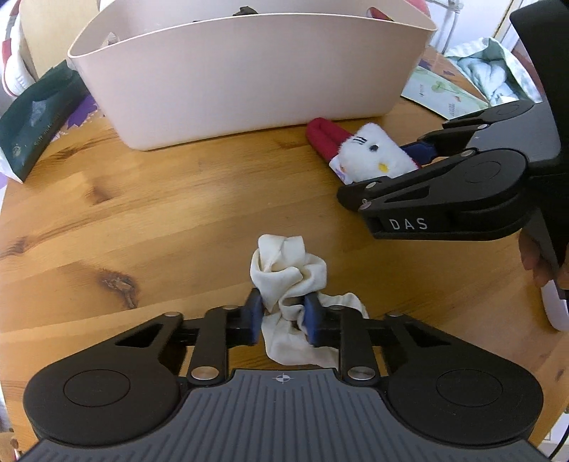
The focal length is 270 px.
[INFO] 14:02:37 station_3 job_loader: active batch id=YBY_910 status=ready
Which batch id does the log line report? The log line reports batch id YBY_910.
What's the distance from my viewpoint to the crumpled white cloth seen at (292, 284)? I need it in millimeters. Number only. 126
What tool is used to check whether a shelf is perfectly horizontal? A spirit level
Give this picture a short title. Two grippers at a wooden table
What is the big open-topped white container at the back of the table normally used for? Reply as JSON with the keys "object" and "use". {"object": "white bin", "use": "holding or storing items"}
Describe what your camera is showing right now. A black gripper is over a wooden table with a crumpled white piece of cloth or tissue between its fingers, while another black gripper reaches in from the right near a white bin.
